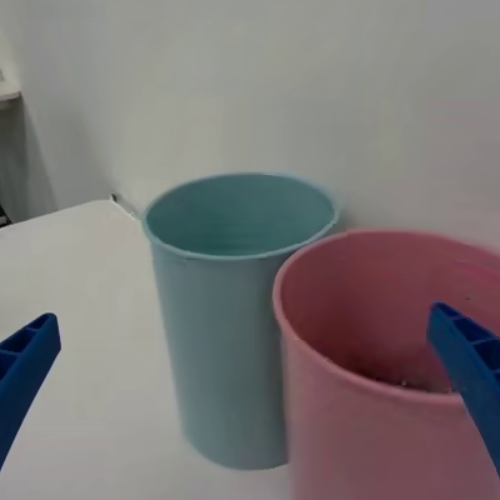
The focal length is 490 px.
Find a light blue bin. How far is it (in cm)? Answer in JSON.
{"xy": [218, 259], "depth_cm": 34.2}
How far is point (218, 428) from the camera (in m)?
0.416
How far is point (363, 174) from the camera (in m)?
0.426
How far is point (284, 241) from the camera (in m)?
0.475
